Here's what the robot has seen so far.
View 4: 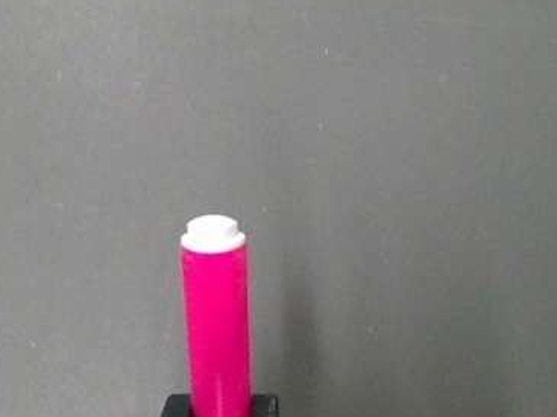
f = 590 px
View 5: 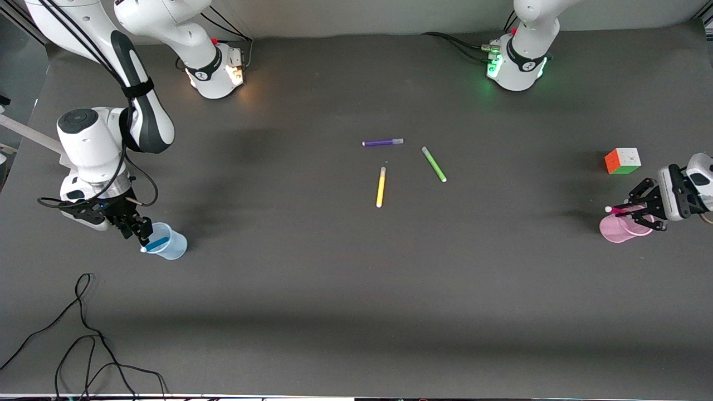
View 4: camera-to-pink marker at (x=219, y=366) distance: 139 mm
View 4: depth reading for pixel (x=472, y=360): 297 mm
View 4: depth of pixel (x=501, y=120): 350 mm
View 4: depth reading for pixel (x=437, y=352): 296 mm
